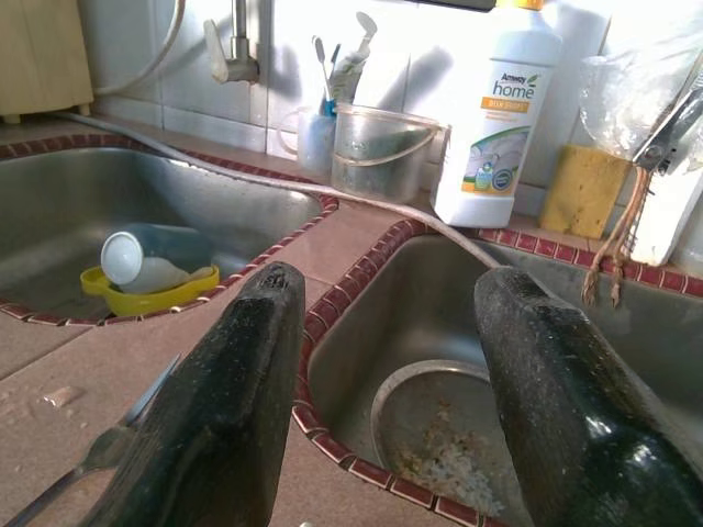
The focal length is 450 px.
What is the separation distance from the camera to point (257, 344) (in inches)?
2.64

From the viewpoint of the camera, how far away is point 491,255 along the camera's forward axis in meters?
0.466

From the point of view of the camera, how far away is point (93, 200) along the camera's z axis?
24.66 inches

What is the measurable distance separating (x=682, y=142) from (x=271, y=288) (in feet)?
1.389

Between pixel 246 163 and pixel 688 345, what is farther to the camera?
pixel 246 163

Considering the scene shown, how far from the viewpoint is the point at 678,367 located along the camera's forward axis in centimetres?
43.3

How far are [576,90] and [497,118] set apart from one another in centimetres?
11.7

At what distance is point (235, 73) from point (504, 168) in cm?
35.1

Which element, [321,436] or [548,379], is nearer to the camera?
[548,379]

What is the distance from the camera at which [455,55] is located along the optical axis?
0.491 m

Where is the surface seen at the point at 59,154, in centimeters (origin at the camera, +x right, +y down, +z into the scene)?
(-38.9, -14.0, 58.4)

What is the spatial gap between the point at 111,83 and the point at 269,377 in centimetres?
78.8

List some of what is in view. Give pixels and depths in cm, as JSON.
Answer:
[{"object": "dirty round dish", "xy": [439, 445], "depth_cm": 39.8}]

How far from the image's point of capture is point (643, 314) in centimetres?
43.0

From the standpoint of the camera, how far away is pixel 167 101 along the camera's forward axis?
2.201ft

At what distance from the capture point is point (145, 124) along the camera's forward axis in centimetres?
69.9

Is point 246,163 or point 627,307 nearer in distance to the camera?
point 627,307

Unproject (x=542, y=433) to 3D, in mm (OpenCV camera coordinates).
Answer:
(29, 26, 67)
